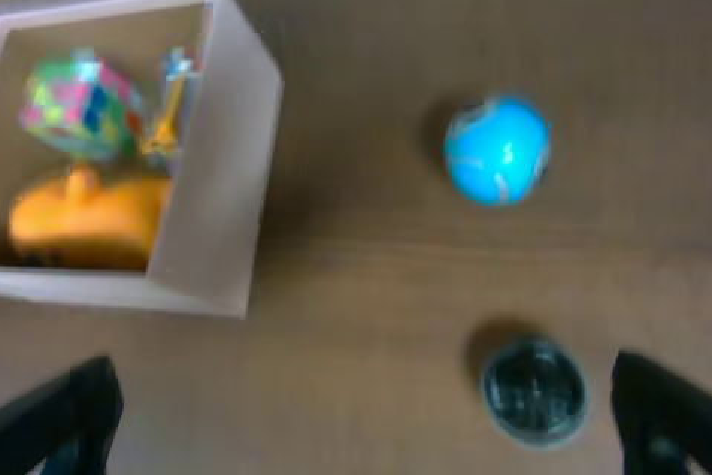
Query: How far does the blue ball sit to either side of the jaws, in mm?
Result: Right 76 mm.
Query: Could you tell me how far to the left or right the colour cube at column 82, row 109 is from the fingers, in mm?
Result: Left 196 mm.
Query: In the approach direction, what's the distance between the fingertips and the blue ball, in mm?
Result: Roughly 178 mm.
Query: Please say whether the yellow toy at column 82, row 220 lies to the right of the robot's hand. Answer yes or no.
Result: No.
Query: How far forward is the yellow toy at column 82, row 220, measured from the fingertips along where the gripper points, in mm?
Result: Roughly 200 mm.
Query: How far must the jaws travel forward to reach the level of the colour cube at column 82, row 109, in mm?
Result: Roughly 270 mm.
